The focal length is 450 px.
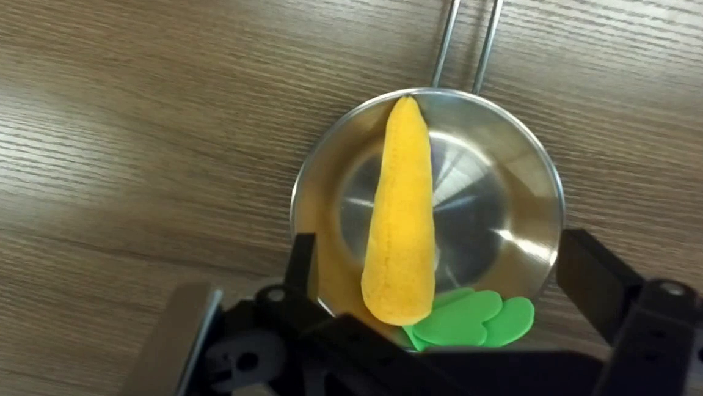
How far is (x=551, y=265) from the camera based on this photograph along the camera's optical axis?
0.762 ft

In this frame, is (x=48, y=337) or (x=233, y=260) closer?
(x=233, y=260)

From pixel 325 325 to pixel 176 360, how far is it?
30 mm

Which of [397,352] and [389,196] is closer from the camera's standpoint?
[397,352]

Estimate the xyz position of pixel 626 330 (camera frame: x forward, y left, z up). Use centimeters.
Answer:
(9.3, -5.8, -2.8)

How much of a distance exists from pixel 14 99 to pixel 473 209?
0.275 metres

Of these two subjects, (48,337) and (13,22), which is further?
(48,337)

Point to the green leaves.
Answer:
(460, 320)

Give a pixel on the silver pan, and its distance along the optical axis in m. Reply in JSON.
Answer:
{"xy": [479, 220], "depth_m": 0.246}

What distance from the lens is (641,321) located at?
9.6cm

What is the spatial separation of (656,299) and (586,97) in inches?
5.68

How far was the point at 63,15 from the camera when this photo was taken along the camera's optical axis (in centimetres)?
25.5

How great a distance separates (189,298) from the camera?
0.109 m

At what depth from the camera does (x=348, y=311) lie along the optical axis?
9.25 inches

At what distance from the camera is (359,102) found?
245 millimetres

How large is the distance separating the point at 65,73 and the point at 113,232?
0.315 ft

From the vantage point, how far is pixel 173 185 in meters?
0.268

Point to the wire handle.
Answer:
[487,43]

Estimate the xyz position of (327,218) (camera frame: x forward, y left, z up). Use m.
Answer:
(0.251, 0.014, -0.011)

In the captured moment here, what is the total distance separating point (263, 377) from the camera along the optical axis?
4.52 inches
